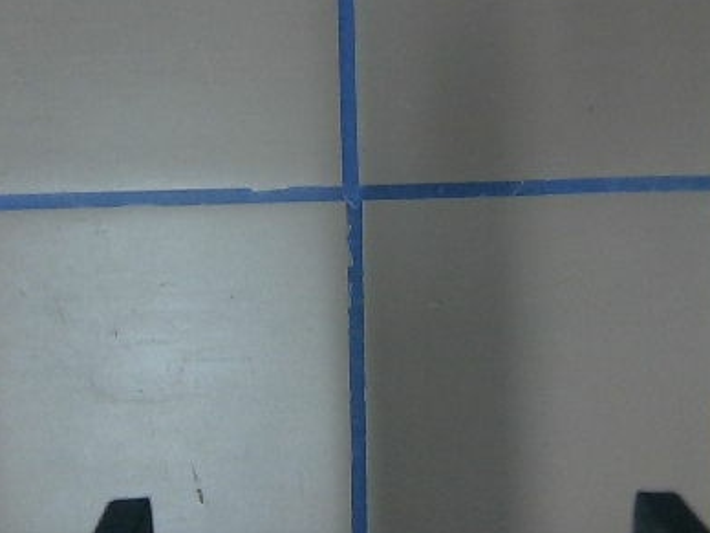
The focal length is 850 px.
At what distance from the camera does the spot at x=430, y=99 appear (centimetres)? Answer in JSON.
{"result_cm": 52.5}
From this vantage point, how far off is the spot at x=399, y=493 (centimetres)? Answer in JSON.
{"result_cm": 56.6}
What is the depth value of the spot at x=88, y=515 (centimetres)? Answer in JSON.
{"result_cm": 55.4}
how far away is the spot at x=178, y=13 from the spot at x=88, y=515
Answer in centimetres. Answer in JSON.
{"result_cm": 32.5}
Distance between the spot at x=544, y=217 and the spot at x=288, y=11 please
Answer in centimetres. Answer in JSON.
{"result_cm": 20.5}
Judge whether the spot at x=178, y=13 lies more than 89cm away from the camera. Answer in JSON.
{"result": false}
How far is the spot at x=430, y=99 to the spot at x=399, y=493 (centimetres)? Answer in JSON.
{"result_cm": 25.5}
